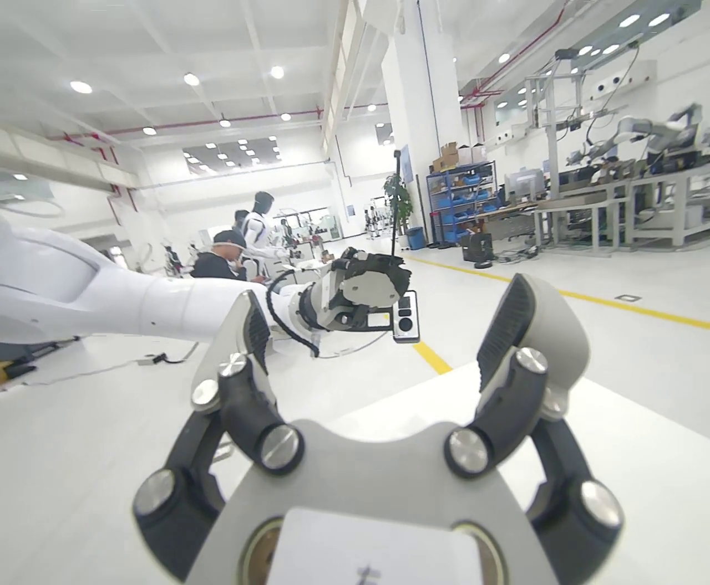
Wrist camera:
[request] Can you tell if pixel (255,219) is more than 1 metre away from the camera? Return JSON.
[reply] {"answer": true}
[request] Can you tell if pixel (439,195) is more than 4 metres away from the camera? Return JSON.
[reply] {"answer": true}
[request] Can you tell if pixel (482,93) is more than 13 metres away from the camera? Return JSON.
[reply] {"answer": false}
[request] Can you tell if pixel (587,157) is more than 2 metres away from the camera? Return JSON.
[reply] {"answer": true}
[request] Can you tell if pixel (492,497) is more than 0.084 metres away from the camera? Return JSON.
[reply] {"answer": false}
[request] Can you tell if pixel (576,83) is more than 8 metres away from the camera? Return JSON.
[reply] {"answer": false}
